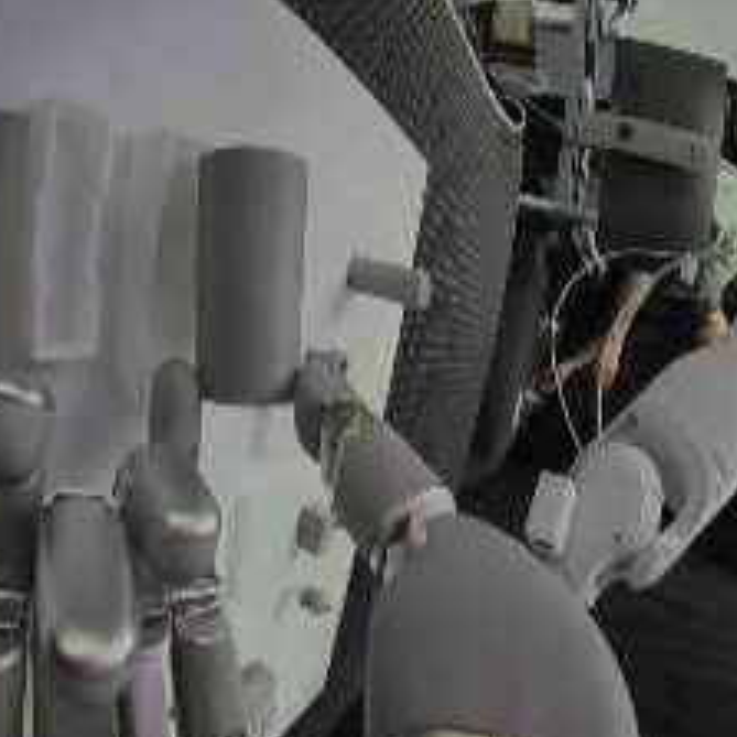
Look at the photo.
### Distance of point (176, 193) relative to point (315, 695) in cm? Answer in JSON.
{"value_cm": 38.8}

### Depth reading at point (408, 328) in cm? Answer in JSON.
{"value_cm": 36.3}

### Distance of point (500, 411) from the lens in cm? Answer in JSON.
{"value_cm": 140.5}

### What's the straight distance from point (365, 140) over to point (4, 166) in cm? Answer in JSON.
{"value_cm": 19.2}

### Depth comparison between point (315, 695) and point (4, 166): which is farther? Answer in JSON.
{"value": "point (315, 695)"}

